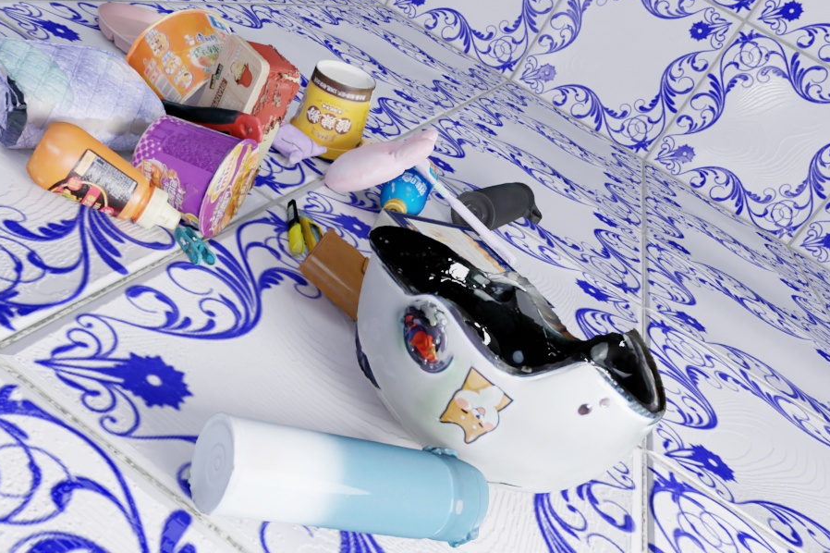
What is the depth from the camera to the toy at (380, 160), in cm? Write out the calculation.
Edges: (324, 180), (435, 143)
True size across the view ≈ 15.9 cm
Apparent size = √((435 − 324)² + (180 − 143)²) = 117 px
Focal length ≈ 850 px
Distance from the camera = focal length × true size / apparent size = 850 × 15.9 / 117 = 115.5 cm
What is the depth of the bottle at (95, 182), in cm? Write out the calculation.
Edges: (36, 146), (181, 218)
True size across the view ≈ 15.4 cm
Apparent size = √((181 − 36)² + (218 − 146)²) = 162 px
Distance from the camera = focal length × true size / apparent size = 850 × 15.4 / 162 = 80.8 cm
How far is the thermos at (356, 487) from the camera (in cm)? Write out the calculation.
Edges: (192, 461), (488, 508)
True size across the view ≈ 20.8 cm
Apparent size = √((488 − 192)² + (508 − 461)²) = 300 px
Distance from the camera = focal length × true size / apparent size = 850 × 20.8 / 300 = 58.9 cm
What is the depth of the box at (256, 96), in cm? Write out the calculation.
Edges: (230, 34), (259, 166)
True size across the view ≈ 15.3 cm
Apparent size = √((259 − 230)² + (166 − 34)²) = 135 px
Distance from the camera = focal length × true size / apparent size = 850 × 15.3 / 135 = 96.3 cm
